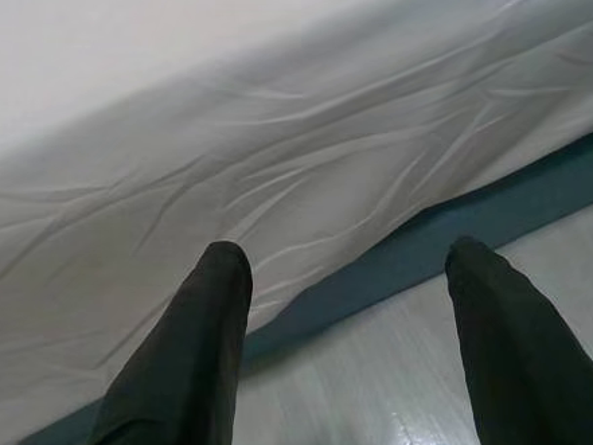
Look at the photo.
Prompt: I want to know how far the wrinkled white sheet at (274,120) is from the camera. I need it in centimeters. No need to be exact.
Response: 25

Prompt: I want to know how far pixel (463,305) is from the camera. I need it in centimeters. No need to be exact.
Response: 9

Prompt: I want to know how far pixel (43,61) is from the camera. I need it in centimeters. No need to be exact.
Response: 24

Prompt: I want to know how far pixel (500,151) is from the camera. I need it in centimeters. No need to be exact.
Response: 33

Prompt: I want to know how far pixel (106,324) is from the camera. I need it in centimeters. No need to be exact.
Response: 32

